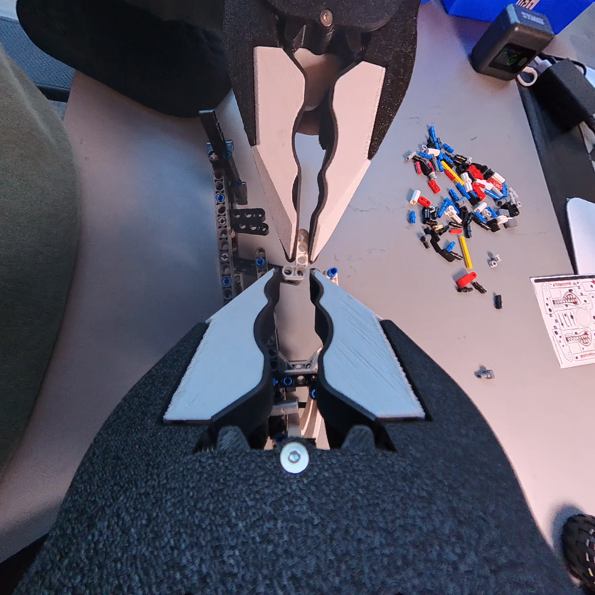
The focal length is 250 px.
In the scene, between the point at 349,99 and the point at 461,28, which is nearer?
the point at 349,99

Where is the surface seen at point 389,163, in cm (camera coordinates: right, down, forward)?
(10.9, -16.0, 29.6)

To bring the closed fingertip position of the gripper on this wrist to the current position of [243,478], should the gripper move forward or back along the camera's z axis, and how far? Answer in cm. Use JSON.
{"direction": "back", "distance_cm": 10.4}

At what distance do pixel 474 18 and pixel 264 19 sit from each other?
54.6 cm

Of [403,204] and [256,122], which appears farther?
[403,204]

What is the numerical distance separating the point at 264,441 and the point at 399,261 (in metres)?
0.212

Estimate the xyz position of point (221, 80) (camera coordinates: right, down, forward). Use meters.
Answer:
(-0.077, -0.220, 0.253)

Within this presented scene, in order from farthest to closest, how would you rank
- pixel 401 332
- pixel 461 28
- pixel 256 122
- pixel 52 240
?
pixel 461 28
pixel 52 240
pixel 256 122
pixel 401 332

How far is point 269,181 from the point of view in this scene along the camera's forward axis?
136 mm

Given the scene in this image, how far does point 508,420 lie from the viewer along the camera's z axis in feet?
0.820

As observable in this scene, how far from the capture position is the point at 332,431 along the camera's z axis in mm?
206

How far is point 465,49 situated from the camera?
1.279 ft

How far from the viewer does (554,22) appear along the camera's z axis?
1.458ft

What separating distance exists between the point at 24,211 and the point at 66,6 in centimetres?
21.8

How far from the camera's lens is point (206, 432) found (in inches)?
2.38

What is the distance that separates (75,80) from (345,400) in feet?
1.160

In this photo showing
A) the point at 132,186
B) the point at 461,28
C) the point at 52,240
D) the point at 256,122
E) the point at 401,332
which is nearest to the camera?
the point at 401,332

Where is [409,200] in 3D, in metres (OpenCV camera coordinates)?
(0.130, -0.113, 0.290)

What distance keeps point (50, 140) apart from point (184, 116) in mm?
113

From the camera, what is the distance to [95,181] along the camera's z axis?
0.695 ft

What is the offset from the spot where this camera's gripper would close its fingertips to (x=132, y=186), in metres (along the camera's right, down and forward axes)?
(-0.144, -0.083, 0.066)

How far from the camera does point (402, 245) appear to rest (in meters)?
0.272

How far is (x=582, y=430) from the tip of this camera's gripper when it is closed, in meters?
0.363

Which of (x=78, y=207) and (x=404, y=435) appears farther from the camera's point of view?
(x=78, y=207)

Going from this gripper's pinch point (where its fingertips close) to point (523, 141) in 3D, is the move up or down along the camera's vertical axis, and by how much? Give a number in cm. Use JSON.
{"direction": "up", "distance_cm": 21.5}

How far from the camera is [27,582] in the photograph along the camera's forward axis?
39mm

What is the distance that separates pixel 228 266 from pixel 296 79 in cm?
10.5
